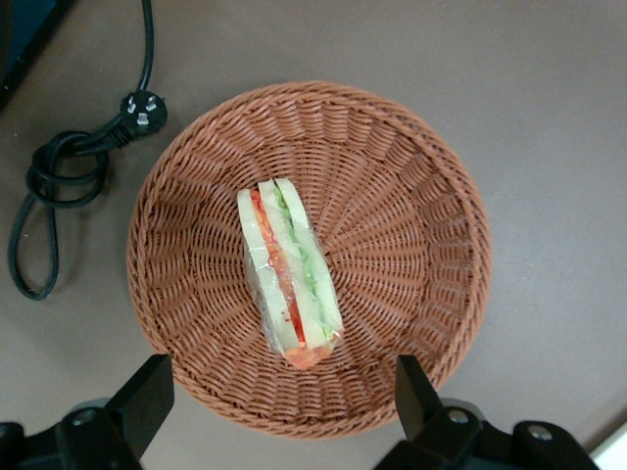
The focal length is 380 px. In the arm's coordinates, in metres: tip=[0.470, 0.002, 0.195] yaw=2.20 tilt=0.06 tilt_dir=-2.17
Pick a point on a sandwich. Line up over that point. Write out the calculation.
Sandwich: pixel (290, 279)
Going straight down, the gripper lands at: (299, 308)
Gap right in the picture: about -0.007 m
Gap up in the picture: about 0.015 m
Picture right, in the arm's axes = (cos(yaw), sin(yaw)) = (cos(2.20), sin(2.20)) = (-0.589, 0.808)
Picture up, in the arm's axes = (-sin(yaw), cos(yaw)) = (-0.808, -0.589)
Move = gap right * picture right + gap up * picture up = -0.007 * (-0.589, 0.808) + 0.015 * (-0.808, -0.589) = (-0.008, -0.014) m
Target = tip + move = (0.470, 0.002) + (-0.008, -0.014) = (0.462, -0.012) m
Distance to move = sqrt((-0.008)^2 + (-0.014)^2) = 0.016 m
Lined up before the move (within 0.02 m)? 0.016 < 0.02, so yes
